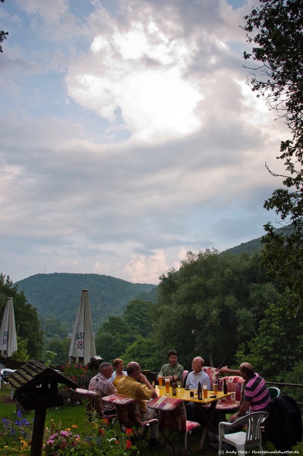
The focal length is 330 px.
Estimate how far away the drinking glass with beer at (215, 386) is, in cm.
535.9
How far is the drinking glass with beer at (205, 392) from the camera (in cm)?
500.4
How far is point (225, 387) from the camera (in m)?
5.387
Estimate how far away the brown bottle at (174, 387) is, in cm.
534.8
